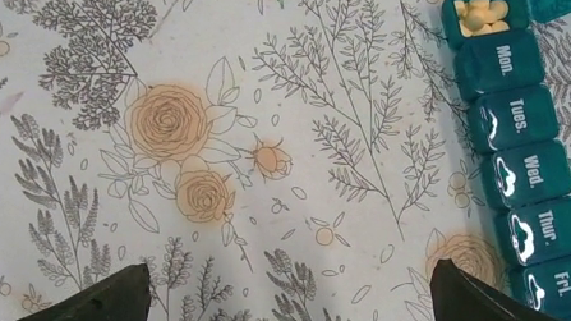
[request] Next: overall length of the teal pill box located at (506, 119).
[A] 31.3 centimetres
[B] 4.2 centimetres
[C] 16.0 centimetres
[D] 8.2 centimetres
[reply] B
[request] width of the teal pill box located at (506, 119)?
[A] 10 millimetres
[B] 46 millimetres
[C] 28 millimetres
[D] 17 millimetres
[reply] C
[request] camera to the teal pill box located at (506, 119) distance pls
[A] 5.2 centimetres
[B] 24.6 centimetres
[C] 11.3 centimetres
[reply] B
